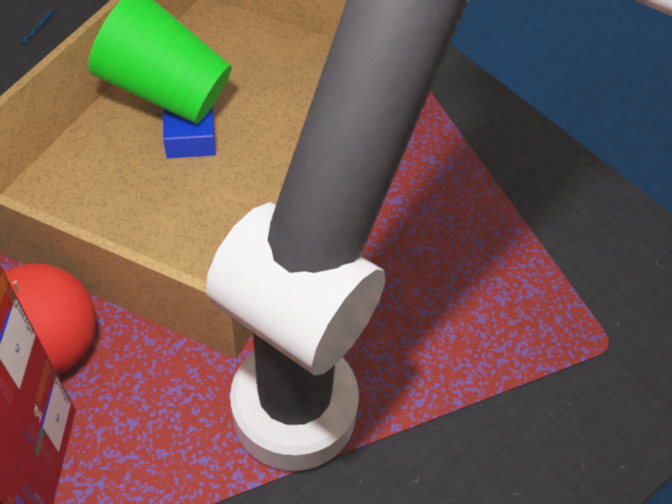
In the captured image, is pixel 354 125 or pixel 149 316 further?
pixel 149 316

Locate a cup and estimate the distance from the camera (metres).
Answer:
(158, 60), 0.598 metres

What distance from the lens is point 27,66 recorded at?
732 millimetres

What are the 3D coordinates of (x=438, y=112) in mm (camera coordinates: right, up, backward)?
(99, 135, -719)

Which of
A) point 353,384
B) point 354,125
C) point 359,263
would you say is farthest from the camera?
point 353,384

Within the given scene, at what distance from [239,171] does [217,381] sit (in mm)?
204

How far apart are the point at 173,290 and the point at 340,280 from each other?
0.602 feet

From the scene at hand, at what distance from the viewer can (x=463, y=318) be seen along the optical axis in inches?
22.71

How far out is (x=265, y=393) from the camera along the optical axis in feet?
1.51

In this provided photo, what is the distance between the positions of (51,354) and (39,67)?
0.26 metres

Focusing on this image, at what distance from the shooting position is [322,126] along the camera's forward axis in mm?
337

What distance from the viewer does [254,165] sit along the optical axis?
0.66 m

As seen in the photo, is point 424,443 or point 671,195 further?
point 671,195

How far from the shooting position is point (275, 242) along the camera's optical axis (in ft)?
1.21

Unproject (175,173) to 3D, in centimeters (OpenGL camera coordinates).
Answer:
(-14.0, 6.9, -64.9)

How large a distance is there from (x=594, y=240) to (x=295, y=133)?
0.28m

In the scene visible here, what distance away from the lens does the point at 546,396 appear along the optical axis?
1.779 ft

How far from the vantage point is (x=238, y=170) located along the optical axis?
656 millimetres
